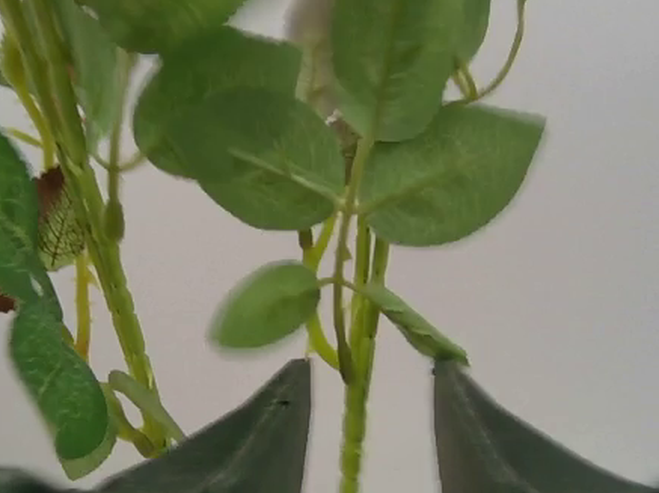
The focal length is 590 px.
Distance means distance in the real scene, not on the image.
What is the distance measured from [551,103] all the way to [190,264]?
0.317m

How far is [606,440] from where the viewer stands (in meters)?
0.493

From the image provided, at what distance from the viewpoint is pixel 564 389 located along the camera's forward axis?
489 mm

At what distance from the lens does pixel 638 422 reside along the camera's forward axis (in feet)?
1.590

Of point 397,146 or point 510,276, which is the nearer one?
point 397,146

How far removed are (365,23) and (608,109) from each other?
372 millimetres

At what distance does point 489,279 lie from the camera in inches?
18.84

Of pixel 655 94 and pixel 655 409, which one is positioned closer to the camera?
pixel 655 94

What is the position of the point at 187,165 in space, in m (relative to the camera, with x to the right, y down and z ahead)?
(-0.032, -0.018, 0.140)

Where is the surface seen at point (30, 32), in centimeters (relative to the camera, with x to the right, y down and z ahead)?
(-6.4, -4.6, 13.7)

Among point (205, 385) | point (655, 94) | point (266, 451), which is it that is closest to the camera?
point (266, 451)

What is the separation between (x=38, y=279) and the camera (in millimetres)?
128

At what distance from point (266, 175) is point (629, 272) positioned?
1.352 feet

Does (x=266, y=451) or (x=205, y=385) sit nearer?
(x=266, y=451)

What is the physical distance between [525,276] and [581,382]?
108 mm

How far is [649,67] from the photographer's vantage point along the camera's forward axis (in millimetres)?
422

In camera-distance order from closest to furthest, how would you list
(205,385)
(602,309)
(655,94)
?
(655,94)
(602,309)
(205,385)

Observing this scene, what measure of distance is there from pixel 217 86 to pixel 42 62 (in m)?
0.039

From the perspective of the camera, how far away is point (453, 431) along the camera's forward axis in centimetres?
10.3

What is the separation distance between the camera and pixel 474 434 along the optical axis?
90 millimetres

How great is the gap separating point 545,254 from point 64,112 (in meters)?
0.401

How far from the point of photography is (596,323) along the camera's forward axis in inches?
18.58

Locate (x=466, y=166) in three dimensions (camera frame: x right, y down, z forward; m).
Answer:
(0.030, -0.018, 0.131)
